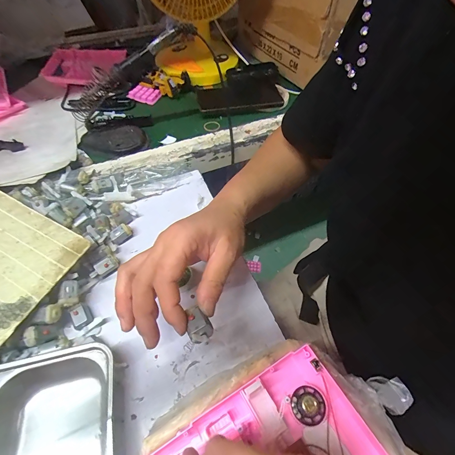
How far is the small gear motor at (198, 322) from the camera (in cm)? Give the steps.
Endpoints: (196, 305), (196, 343)
Actual span ≈ 2.9 cm
Apparent span = 343 − 305 = 38 px
Focal length ≈ 280 px
Distance from the camera = focal length × actual span / apparent span = 280 × 2.9 / 38 = 21.4 cm
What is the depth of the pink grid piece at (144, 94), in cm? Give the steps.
Endpoints: (131, 90), (158, 100)
Actual span ≈ 6.1 cm
Apparent span = √((158 − 131)² + (100 − 90)²) = 29 px
Distance from the camera = focal length × actual span / apparent span = 280 × 6.1 / 29 = 58.9 cm
